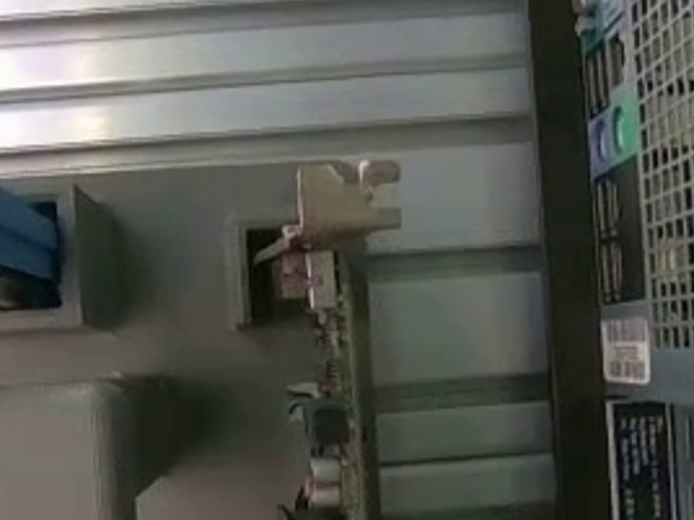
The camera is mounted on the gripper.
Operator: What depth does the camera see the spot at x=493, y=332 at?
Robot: 314 mm.
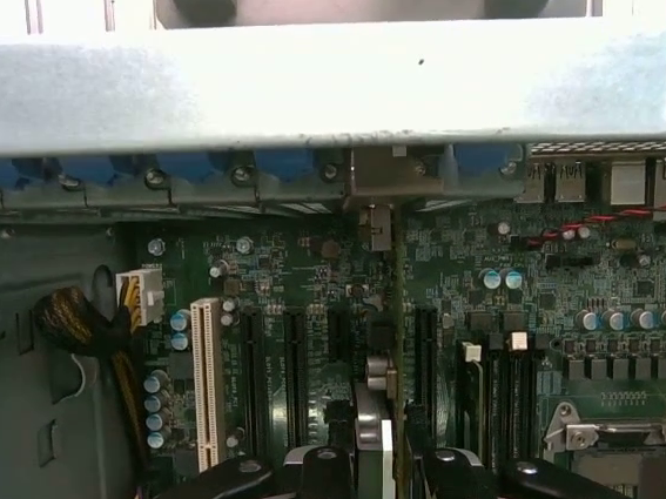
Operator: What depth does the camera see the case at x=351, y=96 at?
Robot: 65 mm.
